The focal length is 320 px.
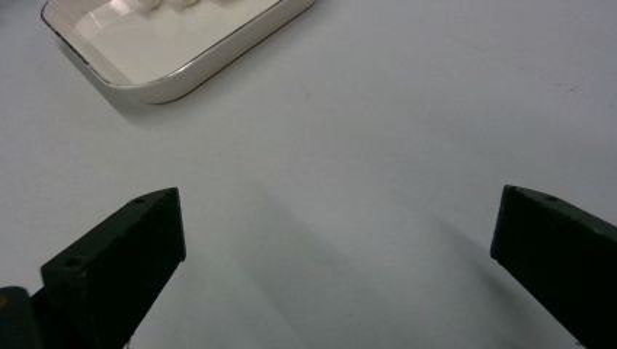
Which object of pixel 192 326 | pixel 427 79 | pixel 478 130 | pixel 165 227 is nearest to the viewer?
pixel 165 227

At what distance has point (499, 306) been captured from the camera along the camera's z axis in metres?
0.097

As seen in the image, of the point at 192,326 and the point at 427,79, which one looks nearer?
the point at 192,326

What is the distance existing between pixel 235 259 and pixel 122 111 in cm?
11.2

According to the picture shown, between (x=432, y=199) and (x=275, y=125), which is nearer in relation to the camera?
(x=432, y=199)

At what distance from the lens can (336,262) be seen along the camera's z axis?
11.1 cm

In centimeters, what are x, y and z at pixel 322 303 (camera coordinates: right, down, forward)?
(0.5, 4.2, 10.4)

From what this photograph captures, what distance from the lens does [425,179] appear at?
0.124 metres

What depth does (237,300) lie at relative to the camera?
108 millimetres

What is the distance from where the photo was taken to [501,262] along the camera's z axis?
97 mm

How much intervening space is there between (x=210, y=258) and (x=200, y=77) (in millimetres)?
97

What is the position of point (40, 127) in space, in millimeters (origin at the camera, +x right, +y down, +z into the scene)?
(-147, -26, 172)

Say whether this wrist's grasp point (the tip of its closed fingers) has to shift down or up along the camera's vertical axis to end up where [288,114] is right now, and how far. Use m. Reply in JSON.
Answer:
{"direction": "up", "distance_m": 0.035}

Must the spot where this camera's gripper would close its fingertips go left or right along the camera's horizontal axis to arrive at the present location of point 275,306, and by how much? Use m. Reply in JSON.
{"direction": "left", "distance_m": 0.020}

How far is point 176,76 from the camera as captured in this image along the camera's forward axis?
153 mm

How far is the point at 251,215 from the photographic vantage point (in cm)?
12.5

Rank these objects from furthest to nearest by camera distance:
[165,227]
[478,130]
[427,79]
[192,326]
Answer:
[427,79] > [478,130] > [192,326] > [165,227]

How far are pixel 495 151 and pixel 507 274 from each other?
0.162 feet

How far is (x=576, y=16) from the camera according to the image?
163 mm

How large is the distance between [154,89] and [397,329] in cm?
14.7

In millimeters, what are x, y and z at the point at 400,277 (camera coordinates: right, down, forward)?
(31, 34, 105)

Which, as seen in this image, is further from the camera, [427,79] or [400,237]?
[427,79]

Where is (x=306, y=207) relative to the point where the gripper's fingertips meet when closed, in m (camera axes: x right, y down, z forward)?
(-0.009, 0.006, 0.011)

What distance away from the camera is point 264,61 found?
0.578 feet

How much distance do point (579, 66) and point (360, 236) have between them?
5.20 inches

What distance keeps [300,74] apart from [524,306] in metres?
0.136

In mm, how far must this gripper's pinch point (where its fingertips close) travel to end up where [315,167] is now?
23
